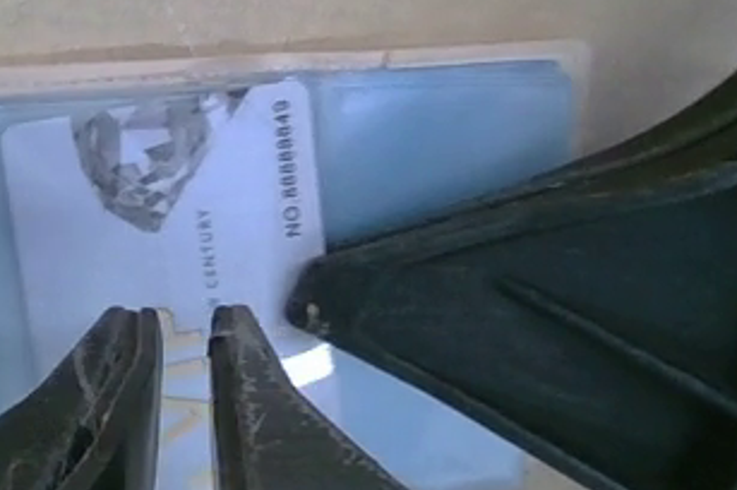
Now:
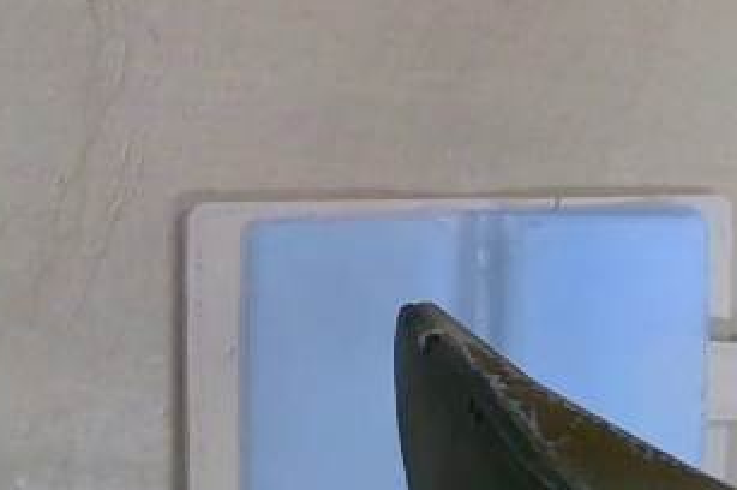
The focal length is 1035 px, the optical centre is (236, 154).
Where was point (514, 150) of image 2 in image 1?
[266, 0]
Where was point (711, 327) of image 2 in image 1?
hidden
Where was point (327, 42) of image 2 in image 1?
out of view
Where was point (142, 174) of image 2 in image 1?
out of view
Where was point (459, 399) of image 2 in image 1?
on the gripper
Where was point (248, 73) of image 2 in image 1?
out of view
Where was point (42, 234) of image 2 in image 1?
out of view
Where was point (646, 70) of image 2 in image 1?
out of view
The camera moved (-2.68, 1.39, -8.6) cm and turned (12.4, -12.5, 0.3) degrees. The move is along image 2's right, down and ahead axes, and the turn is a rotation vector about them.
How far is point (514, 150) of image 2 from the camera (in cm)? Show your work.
In image 1: (266, 0)
Lens distortion: small
Without the rotation = (266, 0) rotated by (-12.4, 12.5, -0.3) degrees = (496, 224)
Parallax in y = 224 - 150 = 74 px
Pixels from centre = 224 - 154 = 70 px
Depth = (focal length * move down - pixels from centre * move ahead) / parallax = (1035 * 1.39 - 70 * (-8.6)) / 74 = (1438.65 - (-602)) / 74 = 2040.65 / 74 = 27.6 cm
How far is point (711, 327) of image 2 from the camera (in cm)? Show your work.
In image 1: hidden, so can't triangulate
Depth by eye ≈ 29.0 cm
